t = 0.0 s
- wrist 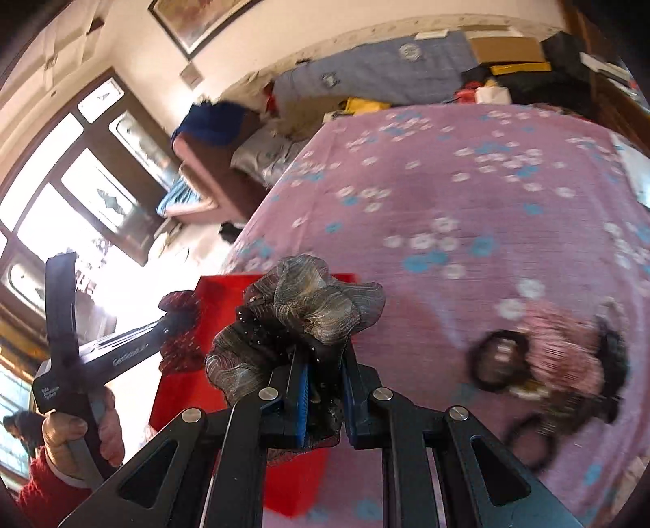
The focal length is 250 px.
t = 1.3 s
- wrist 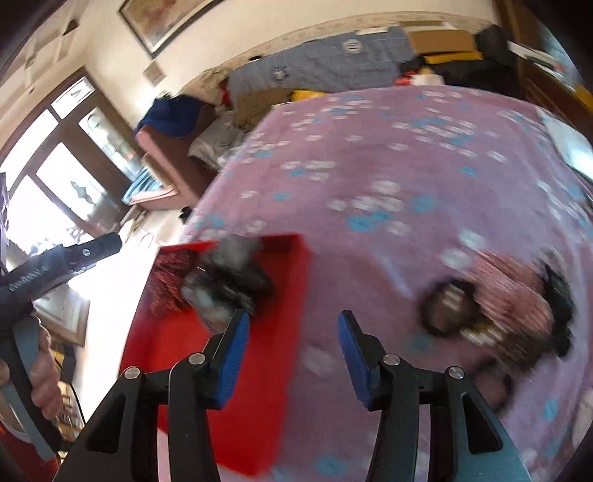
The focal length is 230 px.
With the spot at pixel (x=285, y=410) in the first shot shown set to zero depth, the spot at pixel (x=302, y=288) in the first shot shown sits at 5 centimetres.
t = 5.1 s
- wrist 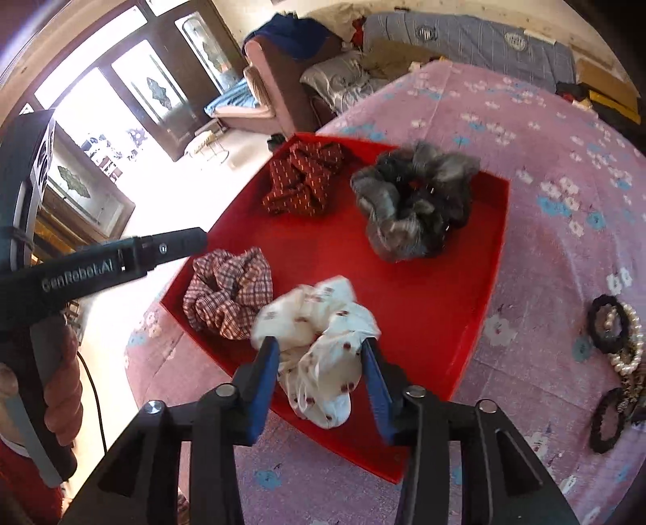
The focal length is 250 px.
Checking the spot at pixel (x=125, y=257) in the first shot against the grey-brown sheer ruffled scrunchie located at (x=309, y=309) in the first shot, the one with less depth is the grey-brown sheer ruffled scrunchie located at (x=309, y=309) in the first shot.
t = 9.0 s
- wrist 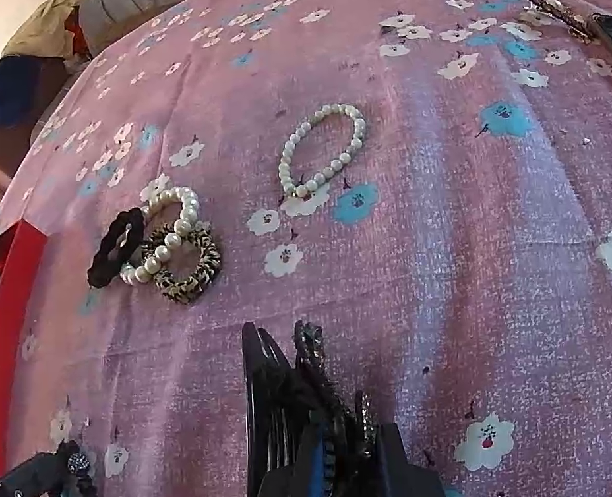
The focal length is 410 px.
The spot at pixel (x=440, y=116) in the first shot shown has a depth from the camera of 39 centimetres.
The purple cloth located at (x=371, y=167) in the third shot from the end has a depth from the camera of 29 centimetres.
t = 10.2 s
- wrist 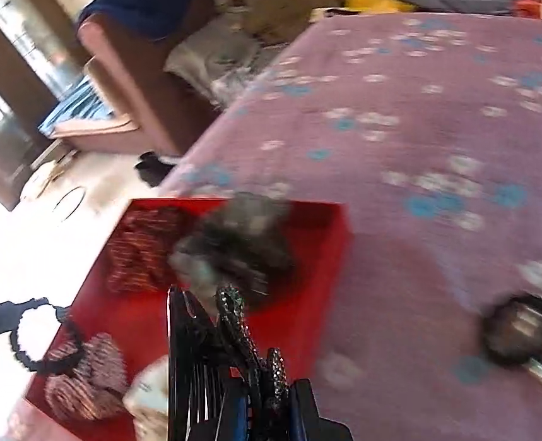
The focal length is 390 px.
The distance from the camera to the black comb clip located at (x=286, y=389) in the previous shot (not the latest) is 13 centimetres.
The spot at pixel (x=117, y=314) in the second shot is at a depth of 174 centimetres.
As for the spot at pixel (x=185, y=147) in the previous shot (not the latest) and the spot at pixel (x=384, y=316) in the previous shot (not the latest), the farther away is the spot at pixel (x=185, y=147) in the previous shot (not the latest).
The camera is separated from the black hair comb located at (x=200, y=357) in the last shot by 13 centimetres.
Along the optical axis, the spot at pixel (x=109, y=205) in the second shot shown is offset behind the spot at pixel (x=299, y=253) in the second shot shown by 227 centimetres.
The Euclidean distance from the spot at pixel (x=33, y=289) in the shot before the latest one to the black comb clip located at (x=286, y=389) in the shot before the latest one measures 30 centimetres.
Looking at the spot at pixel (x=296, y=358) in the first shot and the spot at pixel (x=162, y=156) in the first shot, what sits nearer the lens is the spot at pixel (x=296, y=358) in the first shot.
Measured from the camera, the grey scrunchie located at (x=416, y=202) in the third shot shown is 16 centimetres away.
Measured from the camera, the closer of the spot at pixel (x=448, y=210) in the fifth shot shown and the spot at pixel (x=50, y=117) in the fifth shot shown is the spot at pixel (x=448, y=210) in the fifth shot shown.
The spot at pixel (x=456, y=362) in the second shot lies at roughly 14 centimetres from the camera.
